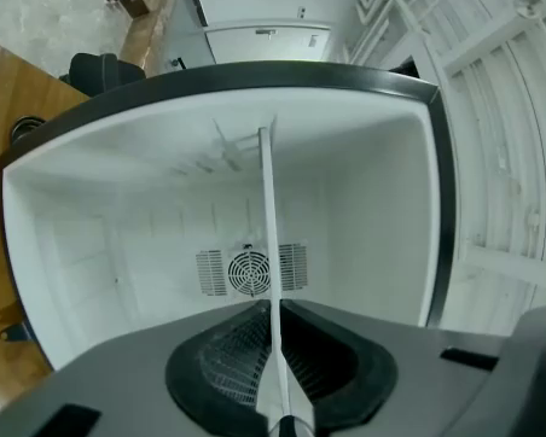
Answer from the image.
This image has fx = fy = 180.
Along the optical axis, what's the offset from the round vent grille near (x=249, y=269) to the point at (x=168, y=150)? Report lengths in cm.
-15.6 centimeters
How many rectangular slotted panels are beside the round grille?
Two panels
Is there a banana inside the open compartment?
No, there is no banana in the compartment.
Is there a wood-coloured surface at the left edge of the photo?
Yes, a wood-coloured surface is visible at the left edge.
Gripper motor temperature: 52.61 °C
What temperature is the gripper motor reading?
The gripper motor is reading 52.61 °C.
